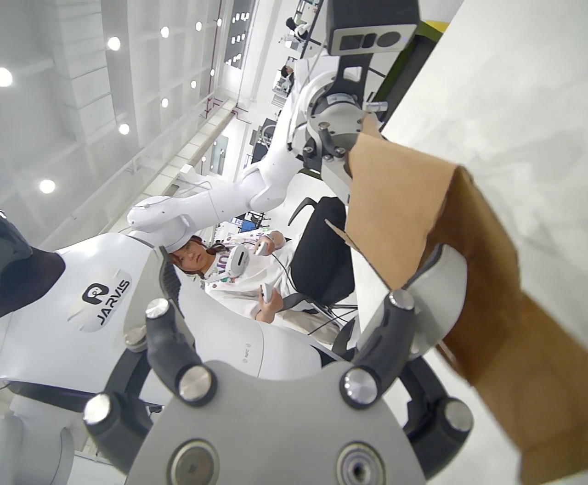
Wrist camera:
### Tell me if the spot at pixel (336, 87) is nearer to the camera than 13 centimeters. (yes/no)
No

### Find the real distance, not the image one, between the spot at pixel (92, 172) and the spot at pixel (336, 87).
Approximately 577.9 centimeters

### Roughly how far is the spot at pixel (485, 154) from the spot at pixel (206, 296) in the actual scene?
Approximately 54.8 centimeters

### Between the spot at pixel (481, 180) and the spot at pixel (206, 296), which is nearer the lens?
The spot at pixel (481, 180)

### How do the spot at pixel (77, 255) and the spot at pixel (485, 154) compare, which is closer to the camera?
The spot at pixel (485, 154)

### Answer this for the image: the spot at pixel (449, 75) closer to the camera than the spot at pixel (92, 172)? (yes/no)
Yes

